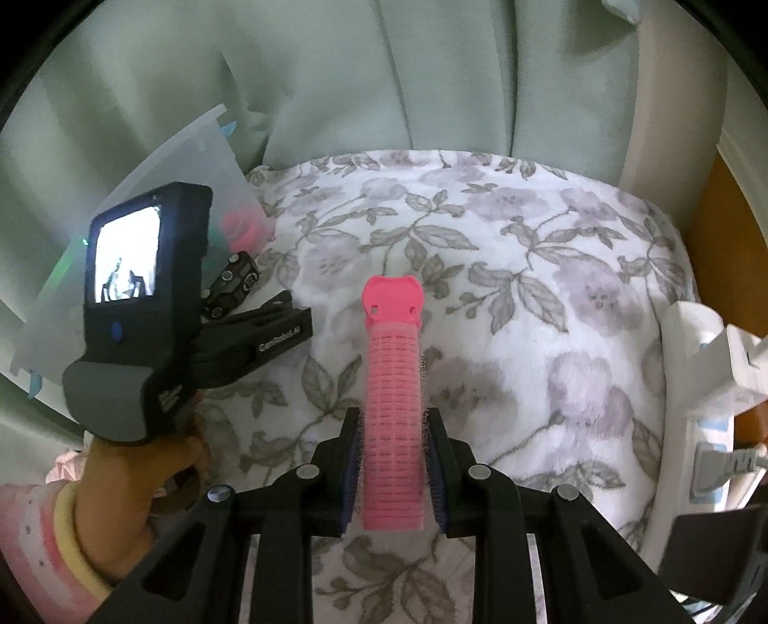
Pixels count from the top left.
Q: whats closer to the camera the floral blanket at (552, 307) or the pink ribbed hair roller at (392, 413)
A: pink ribbed hair roller
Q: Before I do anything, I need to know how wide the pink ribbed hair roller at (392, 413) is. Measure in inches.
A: 0.8
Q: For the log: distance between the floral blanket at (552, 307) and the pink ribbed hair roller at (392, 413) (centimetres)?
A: 13.5
